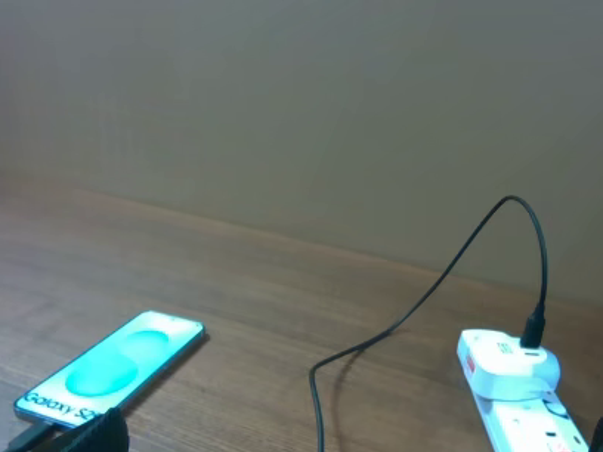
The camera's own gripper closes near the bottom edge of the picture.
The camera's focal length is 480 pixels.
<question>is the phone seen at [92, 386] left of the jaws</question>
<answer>yep</answer>
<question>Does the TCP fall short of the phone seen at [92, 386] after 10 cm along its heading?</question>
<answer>yep</answer>
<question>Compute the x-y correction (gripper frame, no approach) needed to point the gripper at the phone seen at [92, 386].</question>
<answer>left: 20.0 cm and down: 15.8 cm</answer>
